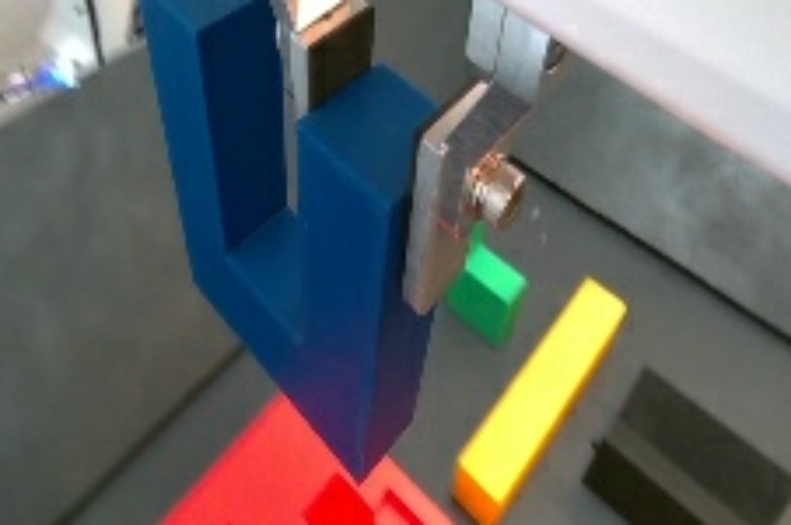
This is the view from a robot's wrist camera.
the yellow bar seen at (512, 435) long side: 20.0 centimetres
the yellow bar seen at (512, 435) z-depth: 40.9 centimetres
